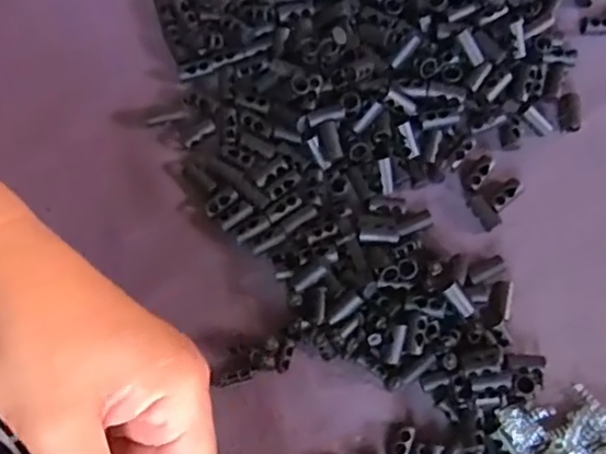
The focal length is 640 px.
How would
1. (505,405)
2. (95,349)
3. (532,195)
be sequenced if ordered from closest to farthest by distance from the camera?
(95,349)
(505,405)
(532,195)

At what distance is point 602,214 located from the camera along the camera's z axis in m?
0.31

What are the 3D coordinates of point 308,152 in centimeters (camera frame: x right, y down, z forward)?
(0.3, -3.6, 31.2)

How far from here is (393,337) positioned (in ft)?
0.92

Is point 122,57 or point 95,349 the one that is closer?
point 95,349

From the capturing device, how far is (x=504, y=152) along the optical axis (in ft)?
1.03

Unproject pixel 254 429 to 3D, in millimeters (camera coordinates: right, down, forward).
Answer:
(-22, 92, 288)

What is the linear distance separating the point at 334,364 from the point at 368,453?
0.04 metres

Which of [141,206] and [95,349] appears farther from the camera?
[141,206]

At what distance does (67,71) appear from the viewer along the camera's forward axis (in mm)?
331

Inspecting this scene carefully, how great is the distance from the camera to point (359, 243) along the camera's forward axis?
0.30 metres

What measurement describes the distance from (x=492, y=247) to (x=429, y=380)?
0.232 feet

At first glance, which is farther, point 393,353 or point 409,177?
point 409,177

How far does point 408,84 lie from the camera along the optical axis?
31.2cm

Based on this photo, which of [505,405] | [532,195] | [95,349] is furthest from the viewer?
[532,195]

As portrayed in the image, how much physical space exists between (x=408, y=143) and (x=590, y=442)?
0.515 feet

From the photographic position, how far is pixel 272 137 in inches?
12.45

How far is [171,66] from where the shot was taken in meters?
0.33

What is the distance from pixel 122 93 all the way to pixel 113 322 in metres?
0.15

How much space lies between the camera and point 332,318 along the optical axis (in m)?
0.28

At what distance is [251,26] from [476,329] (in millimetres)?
186

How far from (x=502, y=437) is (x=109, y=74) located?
0.853 ft

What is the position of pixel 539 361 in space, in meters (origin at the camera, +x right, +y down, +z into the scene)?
(0.107, 0.061, 0.287)
